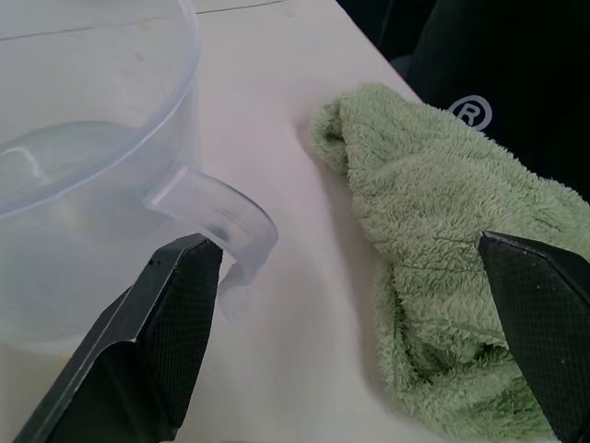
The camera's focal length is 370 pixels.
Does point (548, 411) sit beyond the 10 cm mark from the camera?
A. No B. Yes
A
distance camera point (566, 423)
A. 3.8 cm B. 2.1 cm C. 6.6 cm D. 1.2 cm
C
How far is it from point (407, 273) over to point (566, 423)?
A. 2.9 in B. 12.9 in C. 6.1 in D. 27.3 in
A
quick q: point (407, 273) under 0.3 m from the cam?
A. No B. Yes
B
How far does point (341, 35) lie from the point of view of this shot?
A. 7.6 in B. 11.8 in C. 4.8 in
B
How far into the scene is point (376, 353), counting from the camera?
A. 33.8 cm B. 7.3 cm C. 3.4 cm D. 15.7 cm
D
